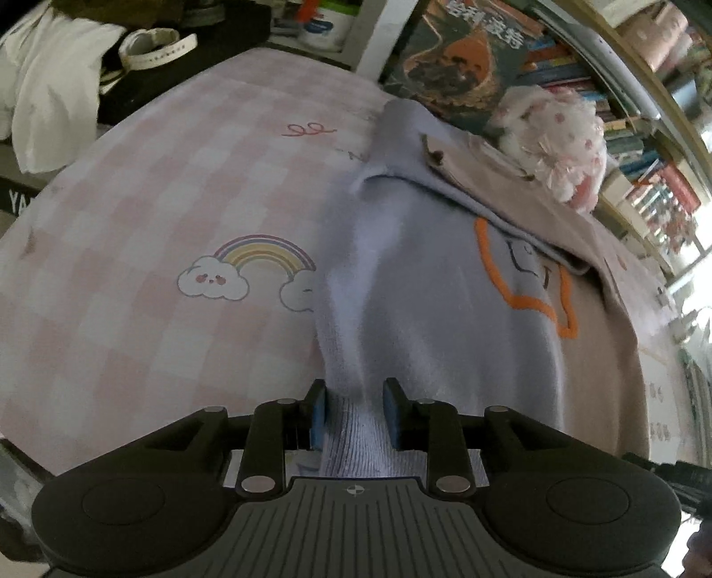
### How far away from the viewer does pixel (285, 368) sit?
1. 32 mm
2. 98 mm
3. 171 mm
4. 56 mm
3.

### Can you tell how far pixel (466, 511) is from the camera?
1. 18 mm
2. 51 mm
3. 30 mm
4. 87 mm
2.

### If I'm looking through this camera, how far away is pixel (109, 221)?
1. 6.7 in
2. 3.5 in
1.

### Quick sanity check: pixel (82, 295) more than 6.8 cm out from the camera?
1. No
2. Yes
2.

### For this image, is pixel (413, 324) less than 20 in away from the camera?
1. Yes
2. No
1.

